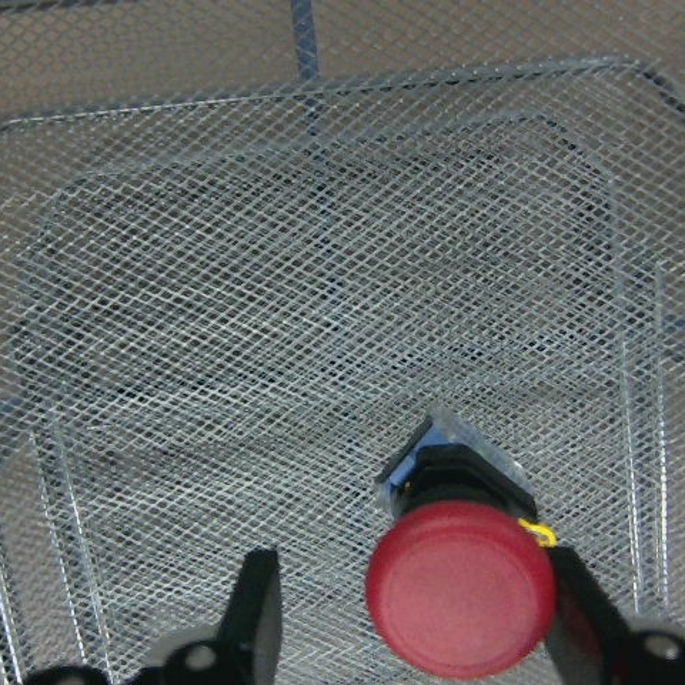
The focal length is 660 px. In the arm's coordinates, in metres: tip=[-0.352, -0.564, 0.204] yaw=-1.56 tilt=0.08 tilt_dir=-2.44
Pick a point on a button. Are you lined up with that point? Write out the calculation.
Button: at (463, 598)
Spot straight below the gripper: (409, 586)
Gap right in the picture ≈ 0.009 m
Gap up in the picture ≈ 0.010 m
Picture right, in the arm's axes = (cos(yaw), sin(yaw)) = (cos(-1.56), sin(-1.56)) = (0.011, -1.000)
Picture up, in the arm's axes = (-sin(yaw), cos(yaw)) = (1.000, 0.011)
Move = gap right · picture right + gap up · picture up = 0.009 · (0.011, -1.000) + 0.010 · (1.000, 0.011) = (0.010, -0.009) m
New position = tip + move = (-0.352, -0.564) + (0.010, -0.009) = (-0.342, -0.573) m
Distance to move = √(0.010² + (-0.009)²) = 0.013 m
Lined up (within 0.02 m)? 0.013 < 0.02, so yes
